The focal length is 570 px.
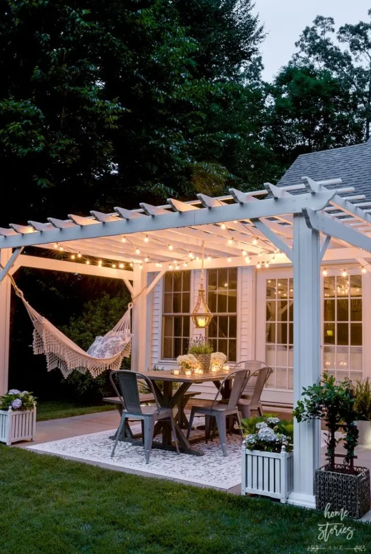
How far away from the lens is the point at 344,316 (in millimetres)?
8461

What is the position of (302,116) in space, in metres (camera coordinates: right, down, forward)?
(3.87, -5.32, 18.90)

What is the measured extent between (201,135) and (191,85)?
4.75 feet

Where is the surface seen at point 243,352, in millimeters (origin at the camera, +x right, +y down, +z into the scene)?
(966, 1252, 9416)

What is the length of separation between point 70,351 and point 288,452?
3332mm

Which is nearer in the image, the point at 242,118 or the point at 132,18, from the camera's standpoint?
the point at 132,18

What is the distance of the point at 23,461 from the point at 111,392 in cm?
488

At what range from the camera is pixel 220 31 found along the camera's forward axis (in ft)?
58.3

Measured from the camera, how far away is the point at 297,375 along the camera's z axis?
4.31m

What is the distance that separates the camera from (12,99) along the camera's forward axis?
9686 mm

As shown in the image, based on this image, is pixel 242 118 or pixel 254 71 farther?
pixel 254 71

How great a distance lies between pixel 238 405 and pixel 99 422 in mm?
2143

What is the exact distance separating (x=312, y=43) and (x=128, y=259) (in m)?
17.4

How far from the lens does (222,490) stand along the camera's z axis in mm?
4463

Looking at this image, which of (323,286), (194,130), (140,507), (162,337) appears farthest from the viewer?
(194,130)

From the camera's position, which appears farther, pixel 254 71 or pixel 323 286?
pixel 254 71

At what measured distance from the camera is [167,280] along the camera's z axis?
35.1ft

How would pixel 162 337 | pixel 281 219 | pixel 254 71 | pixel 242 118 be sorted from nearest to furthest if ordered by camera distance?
pixel 281 219
pixel 162 337
pixel 242 118
pixel 254 71

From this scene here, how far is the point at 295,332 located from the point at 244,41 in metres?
16.3

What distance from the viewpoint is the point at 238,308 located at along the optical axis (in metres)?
9.58

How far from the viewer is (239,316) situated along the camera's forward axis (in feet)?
31.4

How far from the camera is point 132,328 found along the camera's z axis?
28.2 ft

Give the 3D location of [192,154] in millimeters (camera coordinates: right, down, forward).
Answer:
(166, -3016, 13948)
